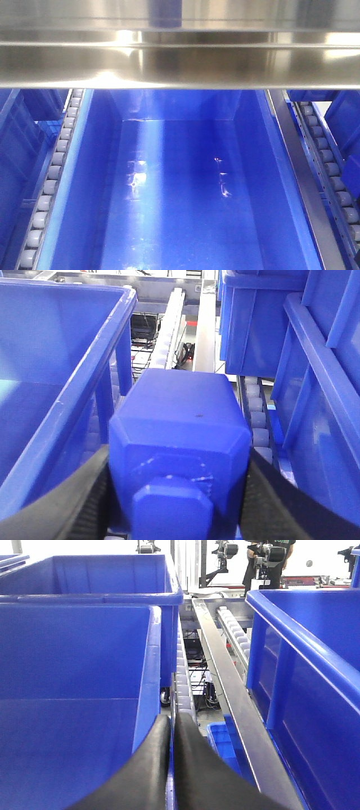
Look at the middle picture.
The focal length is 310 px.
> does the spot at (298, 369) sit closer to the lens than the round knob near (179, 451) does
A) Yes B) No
B
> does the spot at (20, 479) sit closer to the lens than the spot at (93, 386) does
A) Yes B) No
A
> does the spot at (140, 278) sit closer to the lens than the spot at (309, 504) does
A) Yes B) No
B
